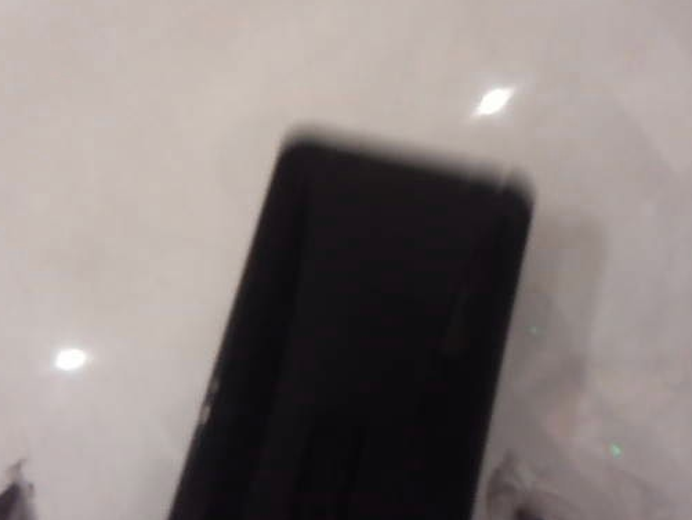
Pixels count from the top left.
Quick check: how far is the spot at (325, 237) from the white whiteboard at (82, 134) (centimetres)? 7.6
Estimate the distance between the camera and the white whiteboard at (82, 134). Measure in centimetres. 16.4
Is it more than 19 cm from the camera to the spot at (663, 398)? No
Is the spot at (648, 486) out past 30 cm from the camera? No
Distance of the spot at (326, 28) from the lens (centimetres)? 16.5
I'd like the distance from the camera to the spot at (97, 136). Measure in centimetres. 16.4
